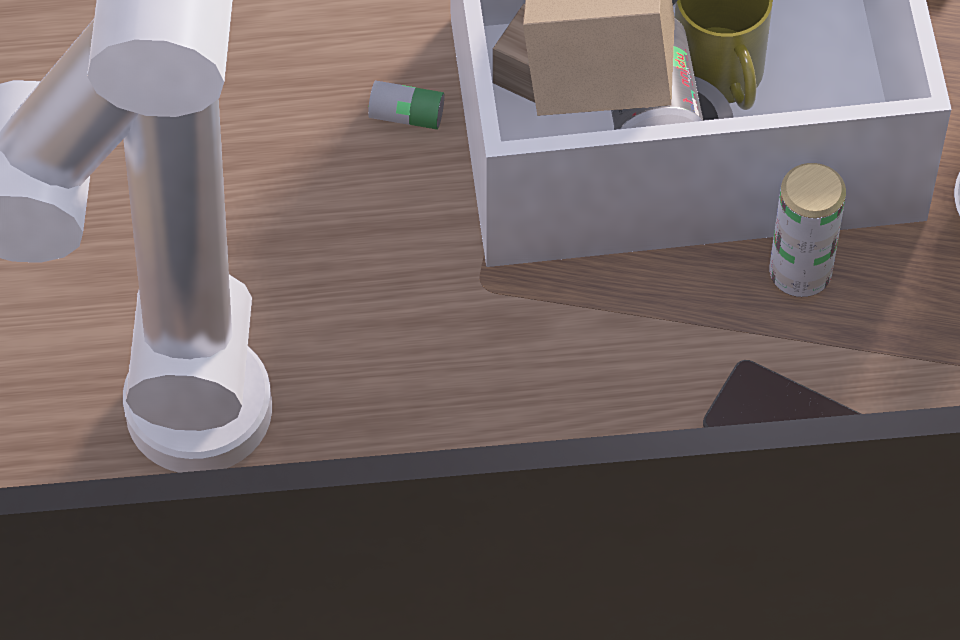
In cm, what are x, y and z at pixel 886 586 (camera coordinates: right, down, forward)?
(29.4, 19.3, 236.7)

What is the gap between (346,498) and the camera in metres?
2.167

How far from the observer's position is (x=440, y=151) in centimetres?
283.5

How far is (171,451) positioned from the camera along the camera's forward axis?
2.649m

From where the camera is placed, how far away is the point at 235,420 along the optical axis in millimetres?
2661

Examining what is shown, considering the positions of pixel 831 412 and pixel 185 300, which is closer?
pixel 185 300

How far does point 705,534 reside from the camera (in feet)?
7.432

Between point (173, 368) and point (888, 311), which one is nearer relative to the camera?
point (173, 368)

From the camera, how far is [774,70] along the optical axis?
287.3cm

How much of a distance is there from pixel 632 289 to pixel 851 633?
445mm

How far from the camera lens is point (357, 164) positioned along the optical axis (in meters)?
2.828

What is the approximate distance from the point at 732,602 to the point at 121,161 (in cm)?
75.9

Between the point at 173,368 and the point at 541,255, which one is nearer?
the point at 173,368

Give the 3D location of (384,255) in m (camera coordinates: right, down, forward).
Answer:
(-0.081, -0.055, 2.782)

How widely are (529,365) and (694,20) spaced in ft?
1.198

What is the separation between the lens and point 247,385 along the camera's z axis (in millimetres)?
2678

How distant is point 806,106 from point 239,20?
20.00 inches

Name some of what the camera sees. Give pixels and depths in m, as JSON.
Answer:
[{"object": "battery", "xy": [406, 105], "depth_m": 2.823}, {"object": "box", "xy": [599, 54], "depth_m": 2.628}]
